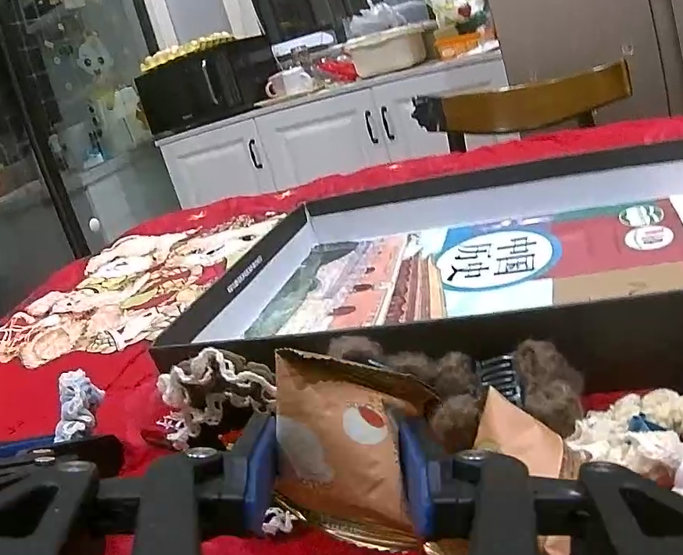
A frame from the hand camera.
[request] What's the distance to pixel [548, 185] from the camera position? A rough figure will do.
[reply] 0.4 metres
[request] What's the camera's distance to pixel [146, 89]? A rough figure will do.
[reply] 2.1 metres
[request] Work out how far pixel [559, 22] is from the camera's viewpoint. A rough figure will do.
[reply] 1.3 metres
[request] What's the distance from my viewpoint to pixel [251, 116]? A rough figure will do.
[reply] 2.0 metres
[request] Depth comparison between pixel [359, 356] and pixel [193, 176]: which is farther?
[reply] pixel [193, 176]
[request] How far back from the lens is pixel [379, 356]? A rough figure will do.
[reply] 0.2 metres
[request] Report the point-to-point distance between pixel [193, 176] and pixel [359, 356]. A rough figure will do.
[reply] 2.1 metres
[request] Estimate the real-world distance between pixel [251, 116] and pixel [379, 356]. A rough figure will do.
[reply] 1.9 metres
